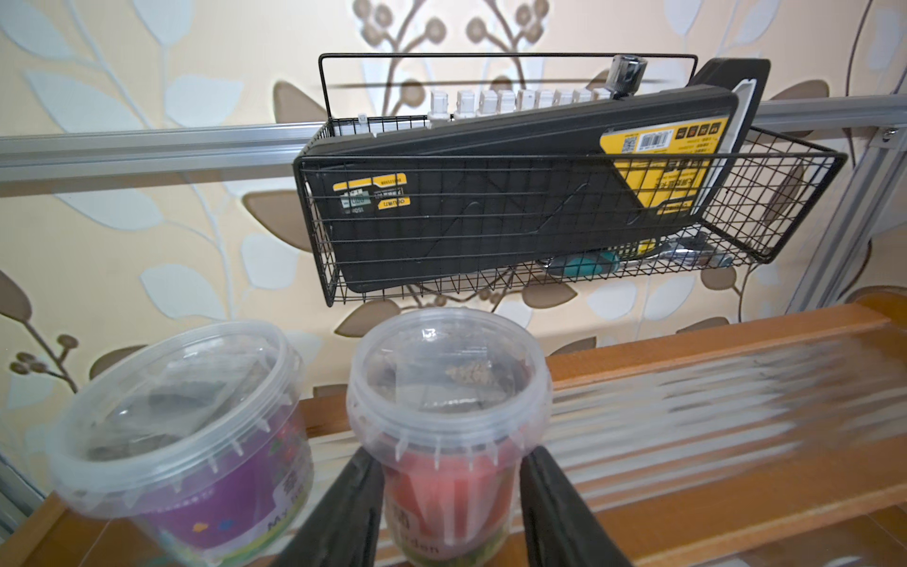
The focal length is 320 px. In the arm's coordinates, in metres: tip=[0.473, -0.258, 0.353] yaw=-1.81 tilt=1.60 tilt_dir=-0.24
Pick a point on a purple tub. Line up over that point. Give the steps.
Purple tub: pixel (197, 442)
Where the gripper would land: (455, 557)
Gap right in the picture ≈ -0.073 m
Gap up in the picture ≈ -0.001 m
Picture right, in the arm's axes = (cos(yaw), sin(yaw)) = (cos(-1.81), sin(-1.81)) = (-0.237, -0.972)
Picture up, in the arm's axes = (-sin(yaw), cos(yaw)) = (0.972, -0.237)
Move = gap right * picture right + gap up * picture up = -0.073 * (-0.237, -0.972) + (-0.001) * (0.972, -0.237) = (0.016, 0.071) m
New position = tip + move = (0.473, -0.258) + (0.016, 0.071) = (0.489, -0.187) m
Distance to move = sqrt(0.016^2 + 0.071^2) = 0.073 m
Lined up already (within 0.02 m)? 0.073 >= 0.02, so no
